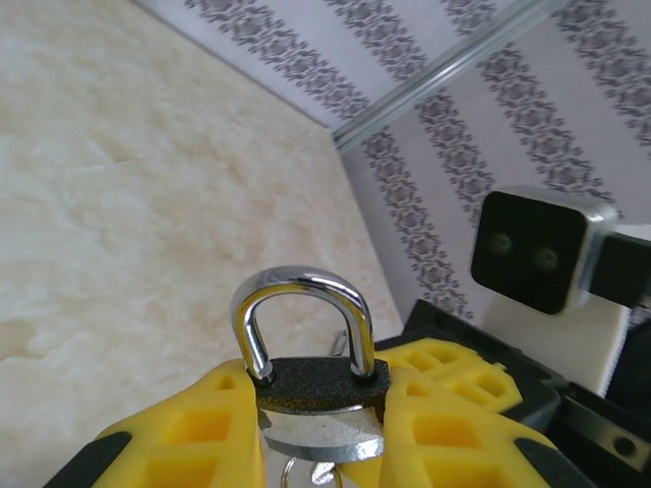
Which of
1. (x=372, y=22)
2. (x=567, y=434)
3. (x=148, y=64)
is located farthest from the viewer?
(x=372, y=22)

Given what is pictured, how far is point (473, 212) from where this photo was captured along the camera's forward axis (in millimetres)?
723

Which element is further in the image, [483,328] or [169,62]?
[169,62]

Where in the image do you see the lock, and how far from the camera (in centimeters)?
(319, 384), 8.5 centimeters

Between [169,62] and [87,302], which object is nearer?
[87,302]

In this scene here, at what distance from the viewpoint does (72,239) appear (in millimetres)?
298

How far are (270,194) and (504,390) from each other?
45.8cm

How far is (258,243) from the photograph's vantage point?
0.482 meters

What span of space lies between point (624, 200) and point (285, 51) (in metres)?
0.573

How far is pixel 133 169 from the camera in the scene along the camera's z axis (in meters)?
0.376

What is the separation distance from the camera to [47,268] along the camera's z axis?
274 mm

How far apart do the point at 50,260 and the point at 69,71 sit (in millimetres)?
198

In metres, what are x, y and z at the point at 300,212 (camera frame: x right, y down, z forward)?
(-0.027, -0.051, 0.595)

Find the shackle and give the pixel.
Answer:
[300, 295]

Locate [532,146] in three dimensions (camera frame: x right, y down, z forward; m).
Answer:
(0.366, -0.172, 0.679)

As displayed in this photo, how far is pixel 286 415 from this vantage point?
0.271 ft

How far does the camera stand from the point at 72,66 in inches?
14.64

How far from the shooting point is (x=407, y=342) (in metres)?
0.149

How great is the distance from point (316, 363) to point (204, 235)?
347 millimetres
